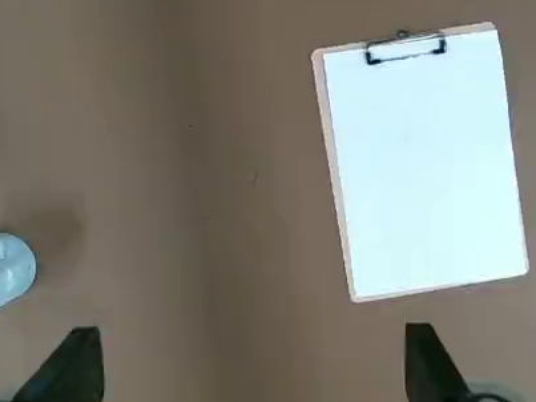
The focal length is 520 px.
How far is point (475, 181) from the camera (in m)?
0.623
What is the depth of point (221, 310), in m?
0.629
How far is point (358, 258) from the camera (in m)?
0.626
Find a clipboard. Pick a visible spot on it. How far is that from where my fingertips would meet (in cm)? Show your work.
Where the fingertips would meet: at (258, 328), depth ≈ 15.6 cm
Clipboard: at (412, 101), depth ≈ 61.8 cm
Ahead = object depth − fingertip depth = 61.8 − 15.6 = 46.2 cm
Right of the fingertips ≈ 16.0 cm
Down from the fingertips ≈ -10.9 cm
Total distance = √(ahead² + right² + down²) = √(46.2² + 16.0² + (-10.9)²) = 50.1 cm
